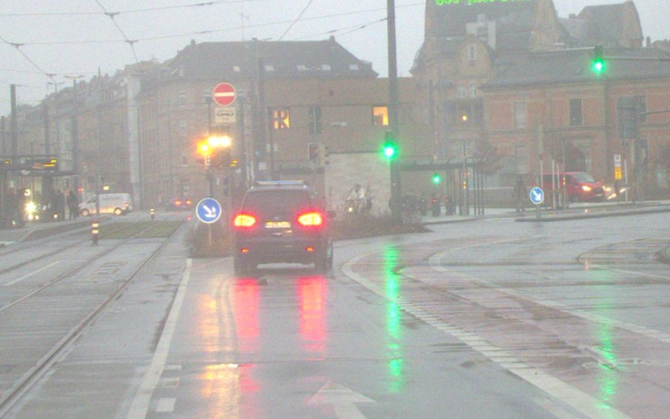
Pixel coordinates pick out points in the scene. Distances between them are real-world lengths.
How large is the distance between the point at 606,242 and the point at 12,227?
43.9 feet

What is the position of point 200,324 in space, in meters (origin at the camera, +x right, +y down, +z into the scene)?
(-3.29, 2.79, 55.23)

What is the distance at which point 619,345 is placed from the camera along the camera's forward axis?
41.2m

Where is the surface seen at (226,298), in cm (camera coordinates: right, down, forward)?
(-265, 216, 5525)

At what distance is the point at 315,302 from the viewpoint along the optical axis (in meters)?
55.4

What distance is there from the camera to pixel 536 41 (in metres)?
41.2

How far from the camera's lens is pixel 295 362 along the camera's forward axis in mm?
55231

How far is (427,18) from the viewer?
59.3 metres

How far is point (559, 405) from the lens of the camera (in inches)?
614

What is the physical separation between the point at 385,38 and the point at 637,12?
1471 cm

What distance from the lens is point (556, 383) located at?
1704cm

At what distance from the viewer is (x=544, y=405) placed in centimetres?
1566

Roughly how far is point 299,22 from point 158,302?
9.04 metres

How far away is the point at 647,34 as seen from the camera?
4102 cm

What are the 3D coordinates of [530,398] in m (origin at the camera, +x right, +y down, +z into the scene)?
(1.37, 1.31, 15.77)

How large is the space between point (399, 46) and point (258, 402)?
10077 millimetres
